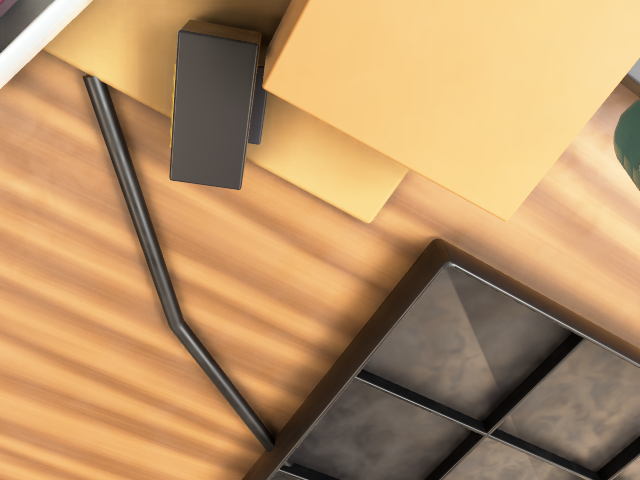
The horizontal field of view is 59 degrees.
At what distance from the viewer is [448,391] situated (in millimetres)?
598

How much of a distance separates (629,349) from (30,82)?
0.591 meters

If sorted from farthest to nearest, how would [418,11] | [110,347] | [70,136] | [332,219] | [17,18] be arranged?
[110,347] > [332,219] > [70,136] > [17,18] > [418,11]

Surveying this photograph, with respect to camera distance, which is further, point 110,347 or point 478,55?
point 110,347

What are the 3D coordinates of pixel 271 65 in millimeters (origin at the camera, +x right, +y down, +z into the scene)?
(-27, -99, 318)

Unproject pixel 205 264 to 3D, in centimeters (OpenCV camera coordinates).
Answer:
(-10.4, 2.2, 51.1)

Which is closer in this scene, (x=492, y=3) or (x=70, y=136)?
(x=492, y=3)

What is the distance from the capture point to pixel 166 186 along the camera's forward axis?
472 millimetres

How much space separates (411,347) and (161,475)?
0.327 metres

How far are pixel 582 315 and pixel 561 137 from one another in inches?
11.39

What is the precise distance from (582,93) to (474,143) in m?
0.067

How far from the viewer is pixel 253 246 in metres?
0.505

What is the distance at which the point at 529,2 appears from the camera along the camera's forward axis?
0.302 meters

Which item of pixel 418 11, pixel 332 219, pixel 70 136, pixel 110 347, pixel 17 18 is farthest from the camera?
pixel 110 347

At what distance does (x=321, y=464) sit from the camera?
64.2 cm

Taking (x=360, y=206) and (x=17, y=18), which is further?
(x=360, y=206)

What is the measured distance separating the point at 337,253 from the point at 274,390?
17.7cm

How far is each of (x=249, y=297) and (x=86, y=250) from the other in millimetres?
151

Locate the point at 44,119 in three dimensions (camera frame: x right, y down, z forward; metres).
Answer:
(-0.215, -0.094, 0.439)

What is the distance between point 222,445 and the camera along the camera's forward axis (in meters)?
0.626

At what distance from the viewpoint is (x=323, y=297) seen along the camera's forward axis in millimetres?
537

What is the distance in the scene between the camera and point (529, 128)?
0.337m

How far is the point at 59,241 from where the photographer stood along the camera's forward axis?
49.1cm
